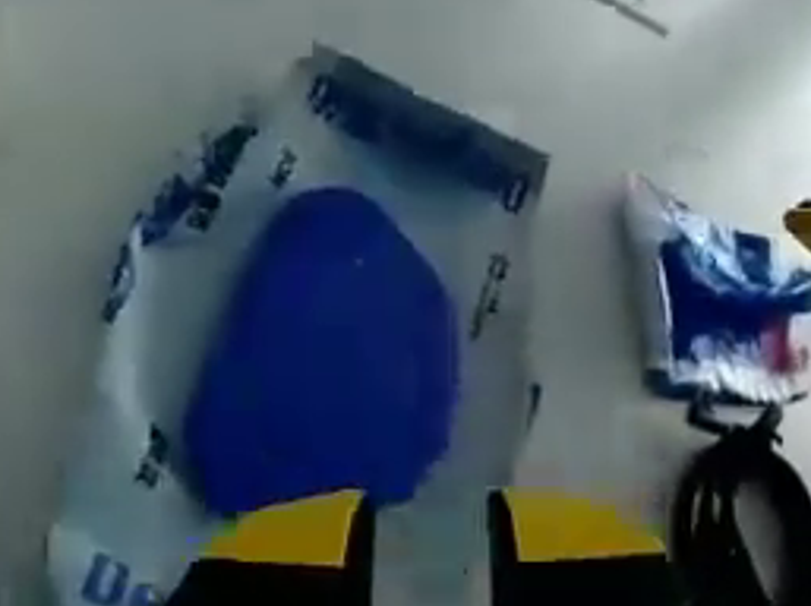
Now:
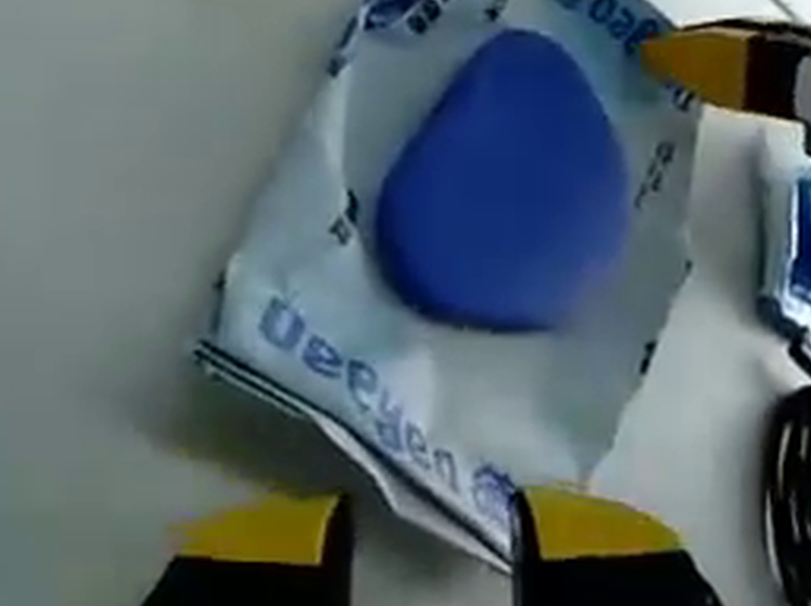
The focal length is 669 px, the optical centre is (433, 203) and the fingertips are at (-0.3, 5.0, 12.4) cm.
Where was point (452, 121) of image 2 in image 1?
[250, 318]
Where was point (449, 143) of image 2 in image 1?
[249, 344]
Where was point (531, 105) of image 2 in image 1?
[335, 270]
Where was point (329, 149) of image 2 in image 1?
[121, 396]
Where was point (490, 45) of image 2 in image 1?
[280, 219]
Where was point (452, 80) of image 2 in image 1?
[244, 272]
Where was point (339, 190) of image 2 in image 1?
[139, 433]
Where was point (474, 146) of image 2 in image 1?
[278, 338]
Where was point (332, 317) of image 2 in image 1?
[155, 560]
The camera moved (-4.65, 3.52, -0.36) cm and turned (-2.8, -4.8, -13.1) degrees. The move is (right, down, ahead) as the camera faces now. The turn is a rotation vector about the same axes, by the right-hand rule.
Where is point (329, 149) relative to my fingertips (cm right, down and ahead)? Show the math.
In image 1: (121, 396)
Lens distortion: too large to triangulate
Depth by eye ~ 15.5 cm
Right of the camera = (x - centre x) * depth / focal length = (329 - 433) * 15.5 / 669 = -2.4 cm
Down from the camera = (y - centre y) * depth / focal length = (149 - 203) * 15.5 / 669 = -1.3 cm
Offset = (right, down, depth) - fingertips = (-2.4, -1.3, 15.5) - (-0.3, 5.0, 12.4) = (-2.1, -6.3, 3.1) cm
Would the fingertips close on that exact spot? no
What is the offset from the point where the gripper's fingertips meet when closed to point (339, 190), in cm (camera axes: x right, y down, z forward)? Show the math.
In image 1: (139, 433)
Lens distortion: too large to triangulate
Depth by eye ~ 15.1 cm
Right of the camera = (x - centre x) * depth / focal length = (339 - 433) * 15.1 / 669 = -2.1 cm
Down from the camera = (y - centre y) * depth / focal length = (190 - 203) * 15.1 / 669 = -0.3 cm
Offset = (right, down, depth) - fingertips = (-2.1, -0.3, 15.1) - (-0.3, 5.0, 12.4) = (-1.8, -5.3, 2.7) cm
Would the fingertips close on that exact spot? no
